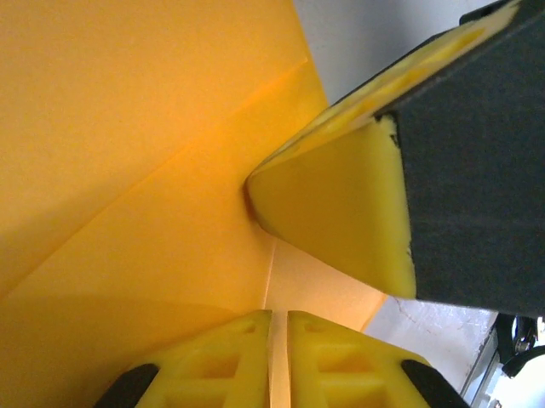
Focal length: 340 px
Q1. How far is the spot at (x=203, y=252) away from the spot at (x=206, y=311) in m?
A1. 0.015m

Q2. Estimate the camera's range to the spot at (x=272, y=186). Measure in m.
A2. 0.072m

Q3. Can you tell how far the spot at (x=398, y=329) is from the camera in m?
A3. 0.148m

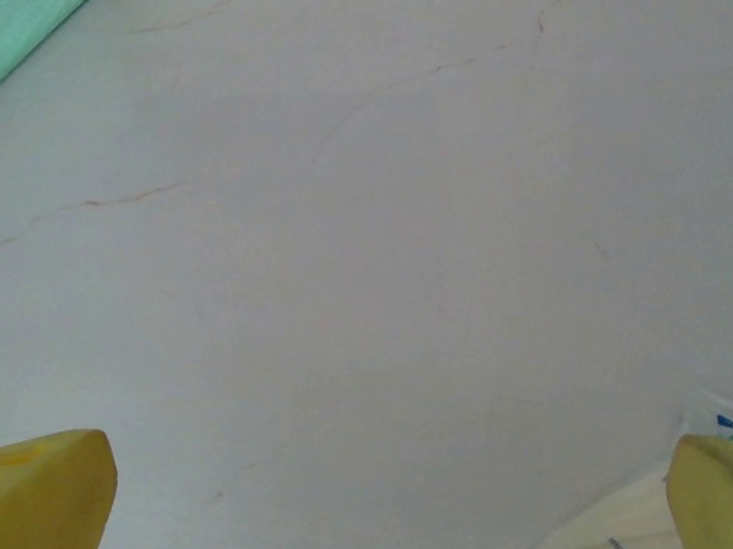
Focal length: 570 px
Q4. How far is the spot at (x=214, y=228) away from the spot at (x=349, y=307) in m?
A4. 0.077m

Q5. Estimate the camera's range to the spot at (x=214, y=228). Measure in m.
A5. 0.248m

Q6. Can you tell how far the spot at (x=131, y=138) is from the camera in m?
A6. 0.301m

